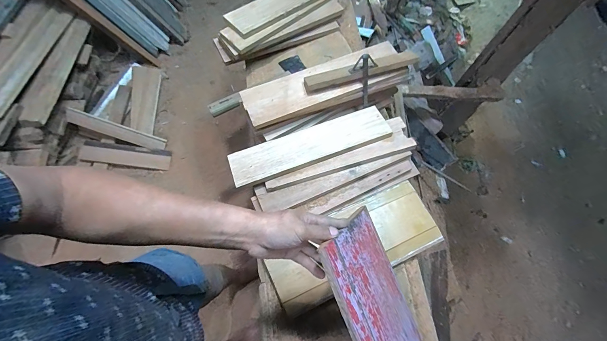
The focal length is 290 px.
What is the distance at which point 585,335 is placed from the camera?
1.342 m

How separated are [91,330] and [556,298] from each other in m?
1.875

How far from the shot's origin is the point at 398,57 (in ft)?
2.591

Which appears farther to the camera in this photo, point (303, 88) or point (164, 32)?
point (164, 32)

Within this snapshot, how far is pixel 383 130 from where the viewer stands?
79.5 cm

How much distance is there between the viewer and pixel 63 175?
1.064ft

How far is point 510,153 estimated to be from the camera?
5.958 feet

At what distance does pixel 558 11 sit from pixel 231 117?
53.32 inches

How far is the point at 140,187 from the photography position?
0.363m

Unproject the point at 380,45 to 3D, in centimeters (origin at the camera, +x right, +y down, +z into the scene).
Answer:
(22.4, -36.3, 83.7)

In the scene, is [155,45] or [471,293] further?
[155,45]

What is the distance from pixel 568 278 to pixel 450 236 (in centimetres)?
58.9

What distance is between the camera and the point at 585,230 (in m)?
1.526

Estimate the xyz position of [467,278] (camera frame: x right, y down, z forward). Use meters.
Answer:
(0.813, 0.536, 1.429)

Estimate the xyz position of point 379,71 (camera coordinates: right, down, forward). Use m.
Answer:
(0.208, -0.272, 0.790)

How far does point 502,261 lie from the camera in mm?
1515

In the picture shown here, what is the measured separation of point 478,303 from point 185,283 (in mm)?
1363

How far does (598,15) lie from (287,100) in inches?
77.02

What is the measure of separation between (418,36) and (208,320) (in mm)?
1853

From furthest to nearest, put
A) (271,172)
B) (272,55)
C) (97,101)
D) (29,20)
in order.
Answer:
(97,101)
(29,20)
(272,55)
(271,172)

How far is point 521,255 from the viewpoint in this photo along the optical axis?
1.543 meters

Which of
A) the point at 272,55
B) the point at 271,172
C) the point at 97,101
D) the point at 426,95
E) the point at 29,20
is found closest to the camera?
the point at 271,172

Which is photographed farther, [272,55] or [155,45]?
[155,45]
